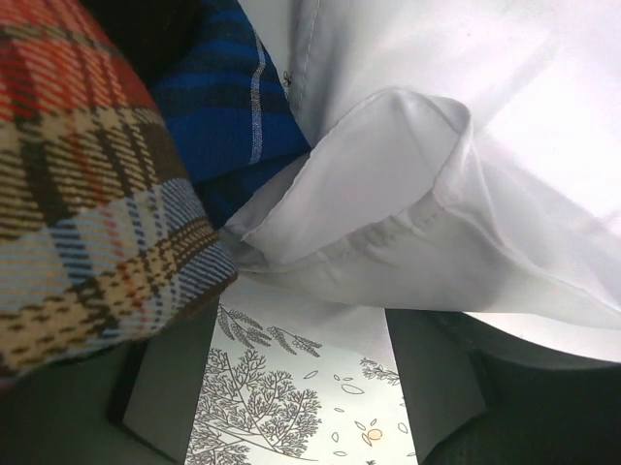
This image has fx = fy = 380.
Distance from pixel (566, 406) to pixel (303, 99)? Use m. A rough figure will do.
0.11m.
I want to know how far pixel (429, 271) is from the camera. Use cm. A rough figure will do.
13cm.
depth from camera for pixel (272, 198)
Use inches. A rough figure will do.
5in.
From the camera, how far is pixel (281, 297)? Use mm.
155mm.
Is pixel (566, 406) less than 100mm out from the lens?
Yes.
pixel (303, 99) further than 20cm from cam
No.
